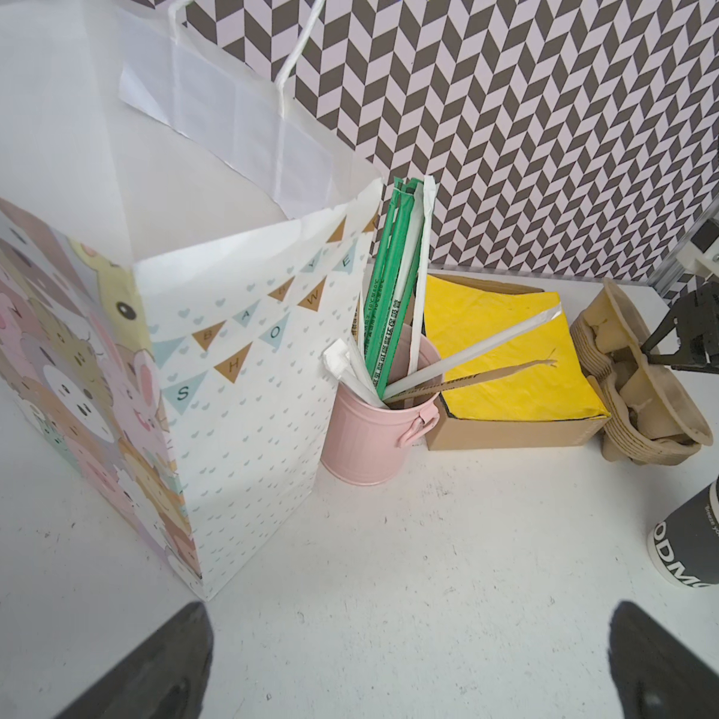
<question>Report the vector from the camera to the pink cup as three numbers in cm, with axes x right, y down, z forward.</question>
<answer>-2.4, 3.2, 32.8</answer>
